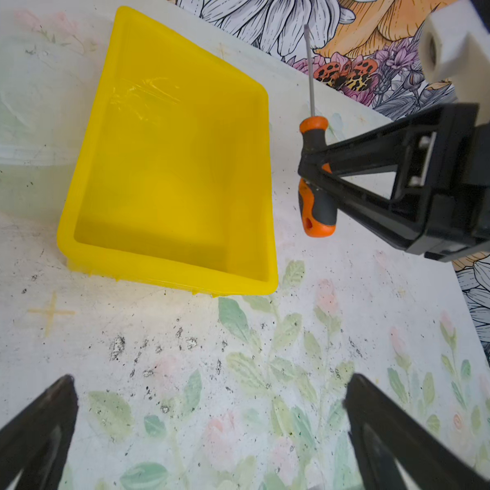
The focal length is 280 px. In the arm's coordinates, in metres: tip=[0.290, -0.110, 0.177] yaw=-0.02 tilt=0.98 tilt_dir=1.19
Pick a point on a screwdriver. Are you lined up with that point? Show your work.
Screwdriver: pixel (317, 203)
Going straight down, the gripper lands at: (115, 380)
Error right in the picture ~ 0.091 m
Error up in the picture ~ 0.105 m
Picture right, in the arm's axes = (cos(yaw), sin(yaw)) = (cos(-0.02), sin(-0.02)) = (1.000, -0.020)
Picture up, in the arm's axes = (-sin(yaw), cos(yaw)) = (0.020, 1.000)
Move = error right * picture right + error up * picture up = 0.091 * (1.000, -0.020) + 0.105 * (0.020, 1.000) = (0.093, 0.103) m
Goal = tip + move = (0.290, -0.110) + (0.093, 0.103) = (0.383, -0.007) m
Length of the move = sqrt(0.093**2 + 0.103**2) = 0.139 m
Lined up (within 0.02 m)? 0.139 >= 0.02, so no
